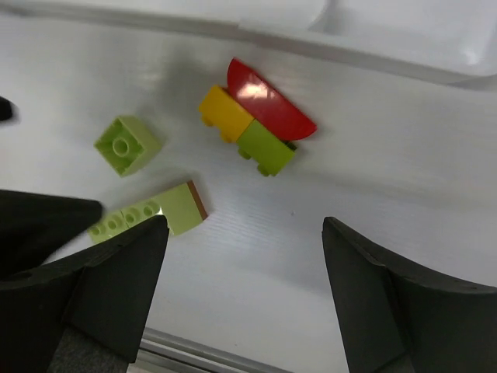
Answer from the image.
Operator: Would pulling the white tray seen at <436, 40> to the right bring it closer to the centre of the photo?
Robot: no
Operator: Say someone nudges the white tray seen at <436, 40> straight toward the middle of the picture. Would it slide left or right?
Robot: left
